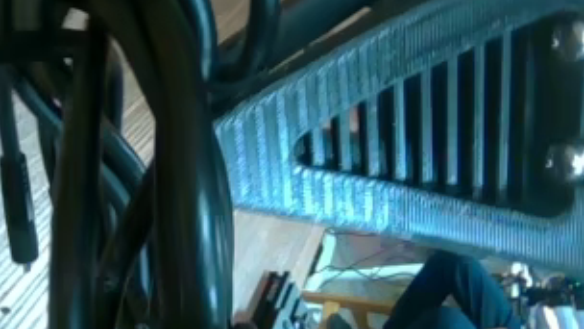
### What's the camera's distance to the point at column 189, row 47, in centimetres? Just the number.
9.4

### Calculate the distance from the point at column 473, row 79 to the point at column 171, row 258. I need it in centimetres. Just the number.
5.8

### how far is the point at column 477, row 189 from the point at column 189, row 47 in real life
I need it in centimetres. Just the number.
5.6

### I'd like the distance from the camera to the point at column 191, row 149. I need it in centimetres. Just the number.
8.9

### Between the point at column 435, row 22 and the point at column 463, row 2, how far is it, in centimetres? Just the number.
0.5

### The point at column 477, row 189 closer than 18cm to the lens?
yes

